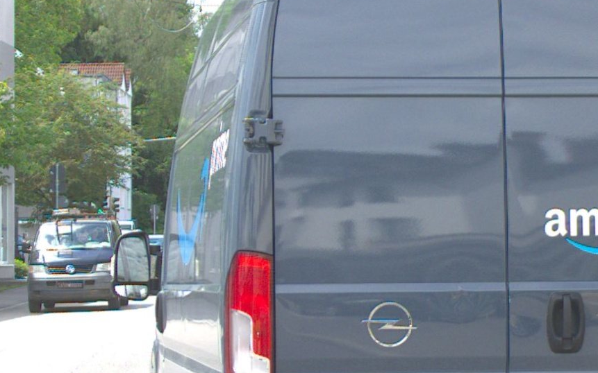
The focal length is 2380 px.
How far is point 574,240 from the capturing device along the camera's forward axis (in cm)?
822

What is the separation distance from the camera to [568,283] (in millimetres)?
8271

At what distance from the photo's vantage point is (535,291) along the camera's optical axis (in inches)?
325

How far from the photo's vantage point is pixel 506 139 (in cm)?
822

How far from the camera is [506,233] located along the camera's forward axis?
8222 mm

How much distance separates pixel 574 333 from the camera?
26.9ft

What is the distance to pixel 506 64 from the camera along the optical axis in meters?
8.25

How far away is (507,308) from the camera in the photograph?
322 inches

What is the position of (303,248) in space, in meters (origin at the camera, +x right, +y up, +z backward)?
(0.02, -0.21, -8.09)

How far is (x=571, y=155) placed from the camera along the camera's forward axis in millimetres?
8245
